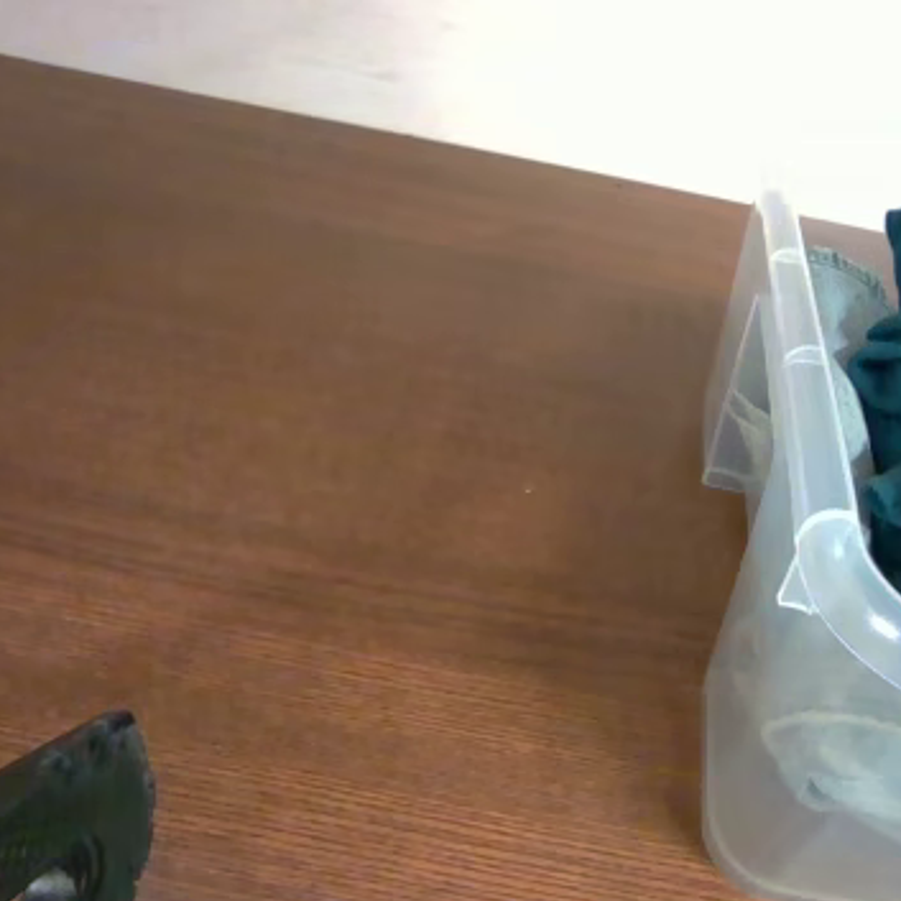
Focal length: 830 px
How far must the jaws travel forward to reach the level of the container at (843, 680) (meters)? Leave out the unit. 0.048
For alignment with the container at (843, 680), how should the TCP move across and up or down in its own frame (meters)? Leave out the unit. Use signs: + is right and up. 0.052, -0.031
